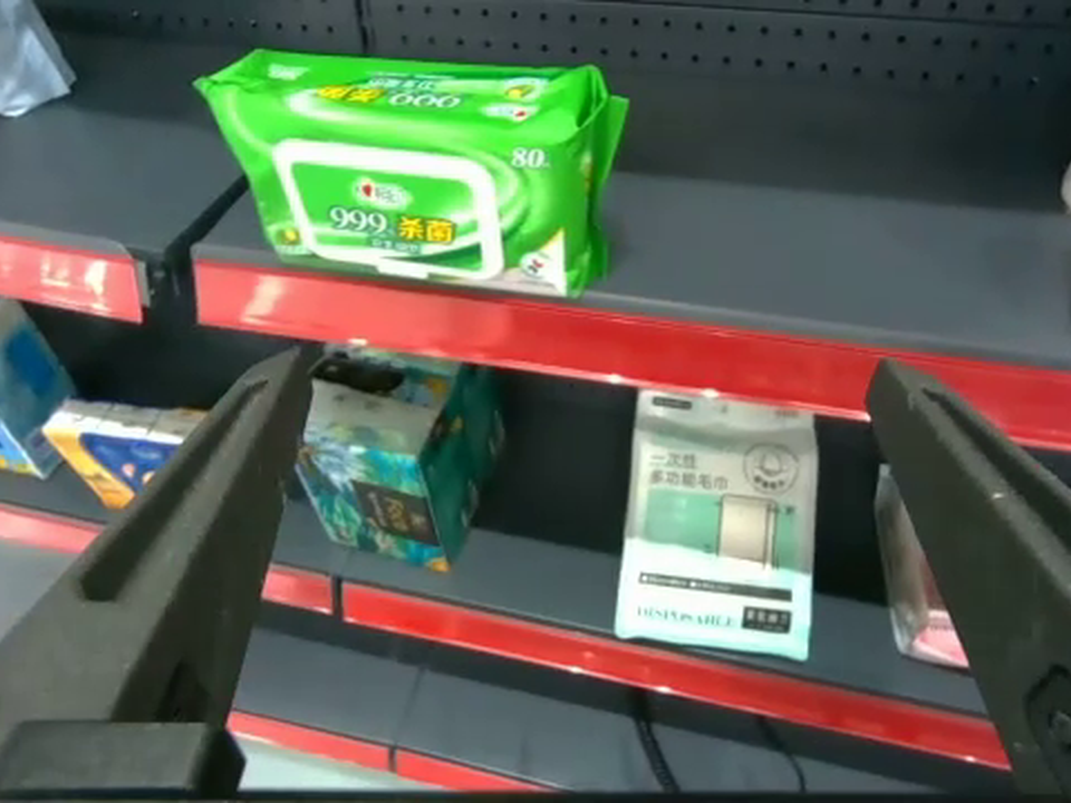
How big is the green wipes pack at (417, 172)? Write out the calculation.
Actual size: about 17.5 cm
Opposite edges: (242, 164), (605, 182)
Size in the image = sqrt((605 - 242)^2 + (182 - 164)^2) = 363 px
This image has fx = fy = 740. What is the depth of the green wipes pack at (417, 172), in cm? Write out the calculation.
Depth = focal length * actual size / size in the image = 740 * 17.5 / 363 = 35.7 cm
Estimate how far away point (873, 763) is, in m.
0.831
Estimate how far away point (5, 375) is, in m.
0.687
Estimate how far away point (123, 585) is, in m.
0.087
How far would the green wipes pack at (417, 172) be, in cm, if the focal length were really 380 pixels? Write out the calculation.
Depth = focal length * actual size / size in the image = 380 * 17.5 / 363 = 18.3 cm
